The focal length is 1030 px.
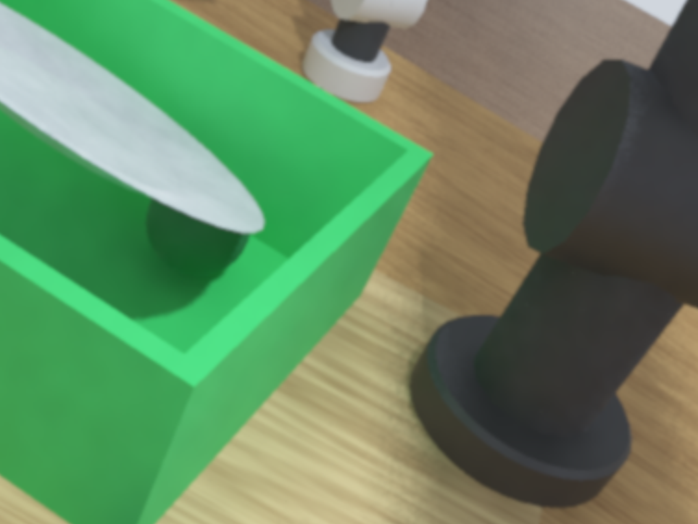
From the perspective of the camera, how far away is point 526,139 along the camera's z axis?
105.5cm

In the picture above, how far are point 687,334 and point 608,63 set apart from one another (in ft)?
1.232

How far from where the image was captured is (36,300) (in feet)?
1.406

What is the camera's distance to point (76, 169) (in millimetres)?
708

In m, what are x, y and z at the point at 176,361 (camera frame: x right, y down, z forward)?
(-0.071, 0.041, 0.420)

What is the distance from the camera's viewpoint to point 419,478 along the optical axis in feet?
1.974

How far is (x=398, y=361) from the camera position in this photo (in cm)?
68.3

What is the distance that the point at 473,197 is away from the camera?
913 millimetres

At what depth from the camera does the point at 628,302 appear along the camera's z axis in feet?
1.859

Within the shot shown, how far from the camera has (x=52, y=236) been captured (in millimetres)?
642

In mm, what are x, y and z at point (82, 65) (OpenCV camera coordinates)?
(-172, -126, 665)
